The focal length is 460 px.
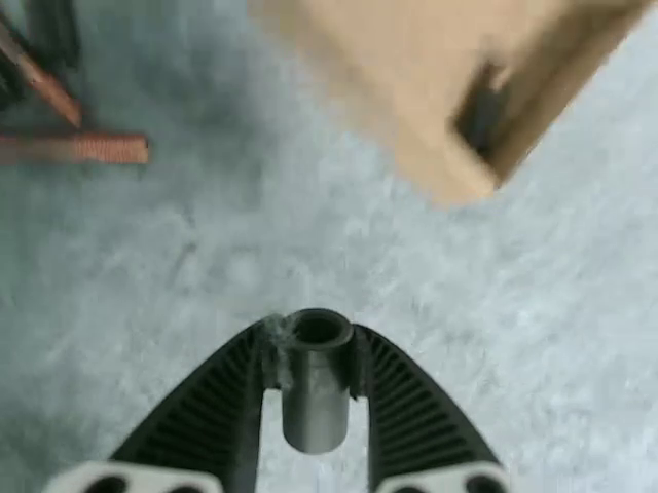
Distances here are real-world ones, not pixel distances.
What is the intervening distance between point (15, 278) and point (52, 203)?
3.8 centimetres

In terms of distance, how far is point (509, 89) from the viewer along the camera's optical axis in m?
0.29

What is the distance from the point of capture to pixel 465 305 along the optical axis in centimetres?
27.6

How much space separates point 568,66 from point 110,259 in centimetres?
28.4

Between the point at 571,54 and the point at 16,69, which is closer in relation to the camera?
the point at 16,69

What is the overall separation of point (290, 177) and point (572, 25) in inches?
8.29

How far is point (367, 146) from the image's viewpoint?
0.859 feet

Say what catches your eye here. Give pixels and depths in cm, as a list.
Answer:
- black sleeve (316, 394): 11.7 cm
- box (411, 123): 21.7 cm

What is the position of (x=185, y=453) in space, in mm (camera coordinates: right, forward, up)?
(-28, 82, -36)

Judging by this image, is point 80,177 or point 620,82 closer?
point 80,177

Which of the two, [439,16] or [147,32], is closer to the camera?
[147,32]

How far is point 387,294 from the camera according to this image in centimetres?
26.2

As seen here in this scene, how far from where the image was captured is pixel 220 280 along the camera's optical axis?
0.24m

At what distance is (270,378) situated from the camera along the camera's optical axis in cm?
11.6

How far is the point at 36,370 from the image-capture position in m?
0.21

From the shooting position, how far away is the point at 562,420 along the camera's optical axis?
290 mm

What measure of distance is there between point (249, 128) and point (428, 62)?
0.11m

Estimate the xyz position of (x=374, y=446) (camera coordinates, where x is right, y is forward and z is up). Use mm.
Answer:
(6, 88, -38)
